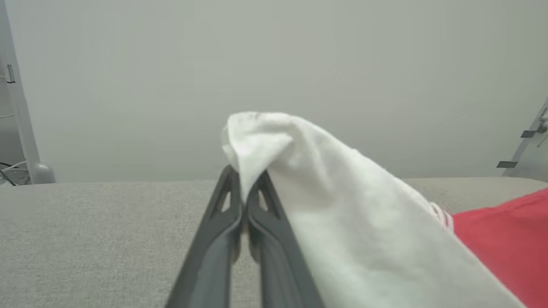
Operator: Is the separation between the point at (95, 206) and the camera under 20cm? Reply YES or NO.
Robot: NO
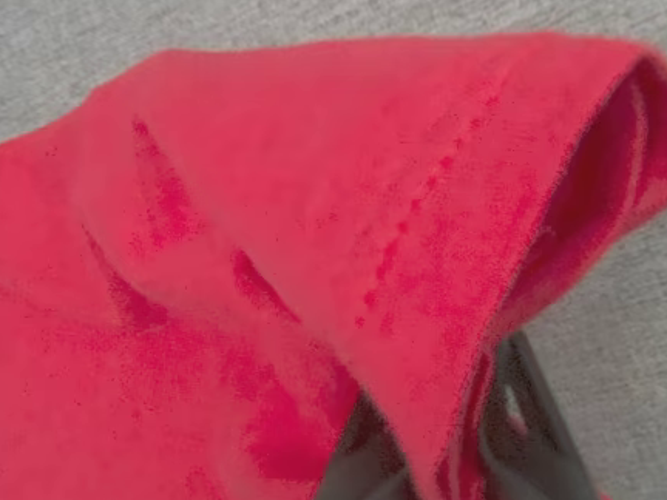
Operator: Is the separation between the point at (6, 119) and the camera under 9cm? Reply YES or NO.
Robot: NO
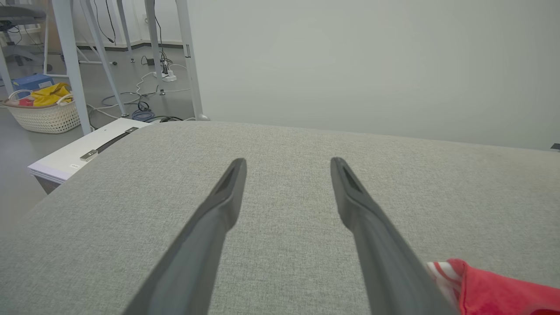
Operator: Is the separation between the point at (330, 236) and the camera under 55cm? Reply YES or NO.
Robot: YES
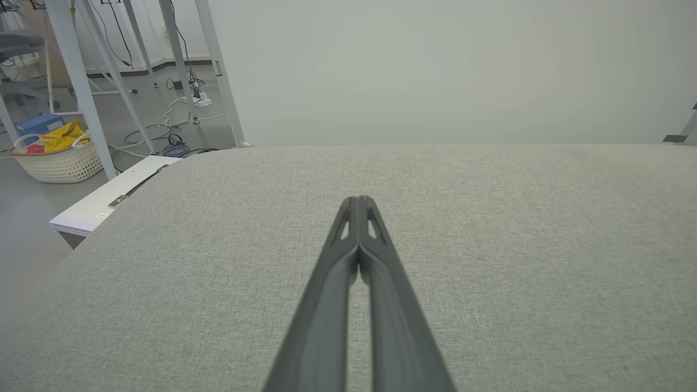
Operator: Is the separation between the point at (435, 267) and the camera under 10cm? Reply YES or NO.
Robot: NO
